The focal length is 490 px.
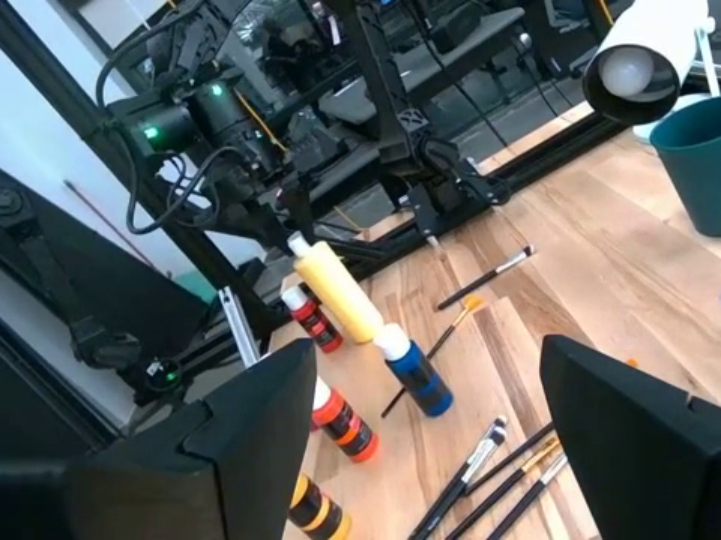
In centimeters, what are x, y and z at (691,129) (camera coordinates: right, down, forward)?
(30.8, -13.0, 42.8)

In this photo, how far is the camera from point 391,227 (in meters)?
0.873

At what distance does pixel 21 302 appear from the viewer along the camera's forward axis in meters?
2.652

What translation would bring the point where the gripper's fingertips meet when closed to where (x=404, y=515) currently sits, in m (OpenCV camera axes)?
(0.019, 0.182, 0.284)

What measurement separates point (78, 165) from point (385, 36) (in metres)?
3.287

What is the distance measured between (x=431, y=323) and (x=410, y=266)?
16.0 cm

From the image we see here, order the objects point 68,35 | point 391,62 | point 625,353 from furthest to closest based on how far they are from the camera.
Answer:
point 68,35
point 391,62
point 625,353

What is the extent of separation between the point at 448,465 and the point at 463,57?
960 mm

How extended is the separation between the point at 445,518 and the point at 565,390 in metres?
0.326

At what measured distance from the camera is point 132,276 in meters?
3.094

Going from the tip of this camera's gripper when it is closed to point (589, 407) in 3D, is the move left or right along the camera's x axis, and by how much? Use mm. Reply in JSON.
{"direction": "right", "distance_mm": 23}

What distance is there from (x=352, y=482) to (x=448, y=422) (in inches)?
4.21

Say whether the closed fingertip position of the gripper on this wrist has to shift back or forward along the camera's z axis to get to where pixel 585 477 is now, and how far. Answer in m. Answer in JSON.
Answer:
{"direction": "back", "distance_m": 0.023}

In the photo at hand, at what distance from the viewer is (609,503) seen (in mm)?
78

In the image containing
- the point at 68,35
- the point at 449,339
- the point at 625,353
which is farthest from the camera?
the point at 68,35

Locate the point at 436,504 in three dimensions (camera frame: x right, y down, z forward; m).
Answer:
(0.060, 0.185, 0.379)

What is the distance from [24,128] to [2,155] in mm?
228

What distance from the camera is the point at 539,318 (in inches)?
18.97

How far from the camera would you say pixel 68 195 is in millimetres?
3353

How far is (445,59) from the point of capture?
1.113 metres

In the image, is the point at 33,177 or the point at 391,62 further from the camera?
the point at 33,177

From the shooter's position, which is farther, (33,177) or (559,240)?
(33,177)

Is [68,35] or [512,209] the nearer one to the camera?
[512,209]

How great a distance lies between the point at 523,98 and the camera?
3531mm

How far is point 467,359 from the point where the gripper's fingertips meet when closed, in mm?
406

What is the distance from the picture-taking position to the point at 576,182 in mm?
647

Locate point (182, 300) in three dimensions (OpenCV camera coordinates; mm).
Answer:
(-1190, 206, 3341)
